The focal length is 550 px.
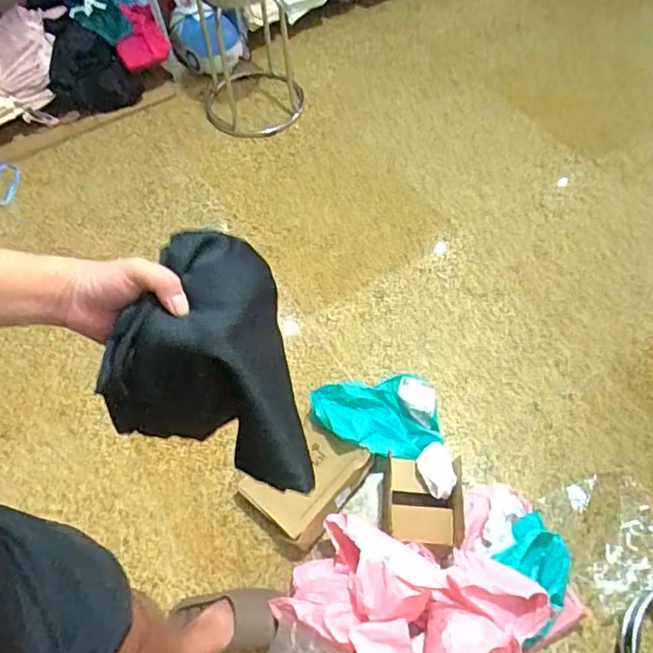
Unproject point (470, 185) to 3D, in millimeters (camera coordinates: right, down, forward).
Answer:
(488, -479, 1853)

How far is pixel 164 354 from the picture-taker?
1.568 feet

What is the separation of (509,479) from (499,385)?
254 mm

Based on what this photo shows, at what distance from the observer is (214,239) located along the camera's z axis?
0.53m

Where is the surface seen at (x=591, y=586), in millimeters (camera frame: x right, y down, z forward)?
(598, 586, 1233)

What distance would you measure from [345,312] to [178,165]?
90.8cm

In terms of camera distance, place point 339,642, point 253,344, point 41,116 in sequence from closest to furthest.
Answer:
point 253,344 < point 339,642 < point 41,116

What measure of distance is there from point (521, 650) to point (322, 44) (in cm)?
218.3

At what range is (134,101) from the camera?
2.03m

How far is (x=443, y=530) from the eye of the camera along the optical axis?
3.955ft

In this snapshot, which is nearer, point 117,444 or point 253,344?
point 253,344

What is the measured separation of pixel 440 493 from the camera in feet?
4.04

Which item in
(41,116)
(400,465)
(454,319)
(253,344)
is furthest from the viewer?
(41,116)

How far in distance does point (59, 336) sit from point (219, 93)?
3.627 feet

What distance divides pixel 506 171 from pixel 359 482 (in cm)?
118.7

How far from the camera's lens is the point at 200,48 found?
201.7 centimetres

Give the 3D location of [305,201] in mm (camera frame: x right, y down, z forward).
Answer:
(-73, -433, 1894)

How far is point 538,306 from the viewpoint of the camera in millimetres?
1606

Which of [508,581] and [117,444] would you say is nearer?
[508,581]

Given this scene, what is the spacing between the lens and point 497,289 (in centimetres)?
165.3

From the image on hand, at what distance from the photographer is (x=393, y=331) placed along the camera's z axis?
5.290 ft

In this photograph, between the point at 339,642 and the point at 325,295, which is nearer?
the point at 339,642

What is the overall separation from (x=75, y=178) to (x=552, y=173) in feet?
5.46
